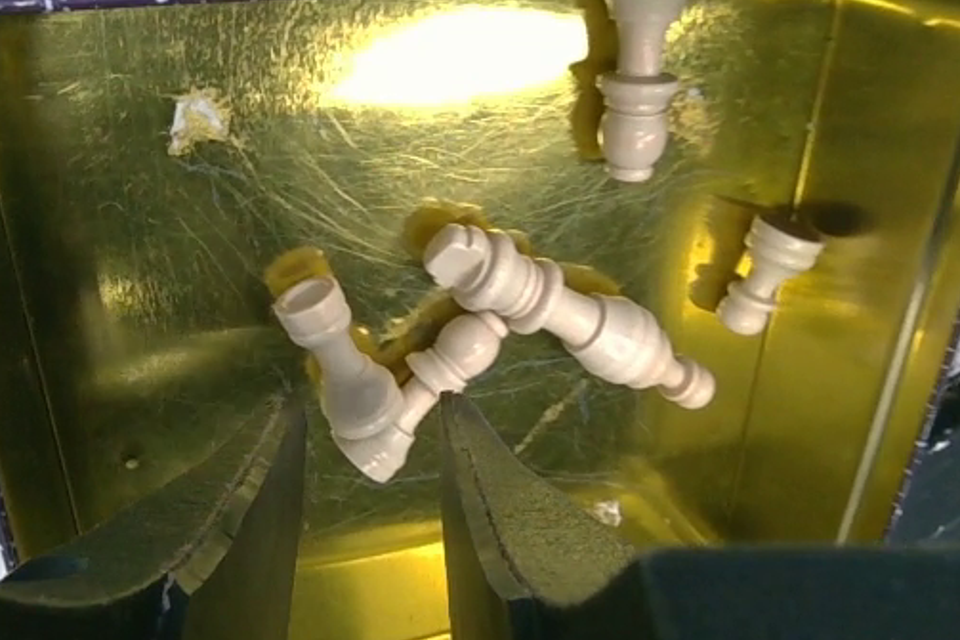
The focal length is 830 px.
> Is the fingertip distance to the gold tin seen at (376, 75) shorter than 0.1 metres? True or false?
True
